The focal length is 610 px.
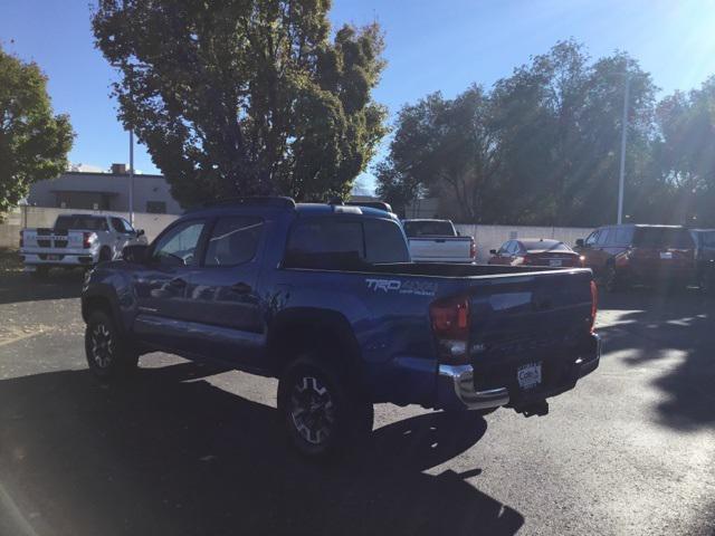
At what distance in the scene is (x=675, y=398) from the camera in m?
6.45

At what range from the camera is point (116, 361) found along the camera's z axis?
22.1 feet

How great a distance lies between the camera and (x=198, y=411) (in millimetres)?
5852

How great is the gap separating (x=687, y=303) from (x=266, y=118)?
12.7 meters

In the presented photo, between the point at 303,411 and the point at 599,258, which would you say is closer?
the point at 303,411

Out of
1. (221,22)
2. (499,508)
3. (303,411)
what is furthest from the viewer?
(221,22)

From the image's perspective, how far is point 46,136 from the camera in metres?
22.1

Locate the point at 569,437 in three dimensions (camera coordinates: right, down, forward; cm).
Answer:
(184, 147, 527)

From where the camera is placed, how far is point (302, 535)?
3.55m

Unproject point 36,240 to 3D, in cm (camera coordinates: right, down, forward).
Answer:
(-862, -73, 1633)

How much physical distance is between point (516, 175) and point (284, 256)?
37.0 metres

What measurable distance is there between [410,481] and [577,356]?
1.68 meters

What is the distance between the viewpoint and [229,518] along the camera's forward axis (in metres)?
3.73

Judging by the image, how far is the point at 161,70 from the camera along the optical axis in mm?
17281

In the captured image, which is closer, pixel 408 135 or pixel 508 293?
pixel 508 293

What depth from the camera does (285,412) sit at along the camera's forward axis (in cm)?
485

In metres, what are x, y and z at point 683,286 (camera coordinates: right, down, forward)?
(8.68, 0.49, 16.22)

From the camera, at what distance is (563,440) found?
519cm

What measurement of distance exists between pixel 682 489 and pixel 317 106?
47.3 feet

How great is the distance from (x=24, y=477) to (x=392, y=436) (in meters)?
2.83

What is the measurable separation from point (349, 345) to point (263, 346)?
39.2 inches

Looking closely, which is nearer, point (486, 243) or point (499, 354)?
point (499, 354)

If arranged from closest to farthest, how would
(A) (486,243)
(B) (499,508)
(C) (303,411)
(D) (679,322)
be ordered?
(B) (499,508) → (C) (303,411) → (D) (679,322) → (A) (486,243)
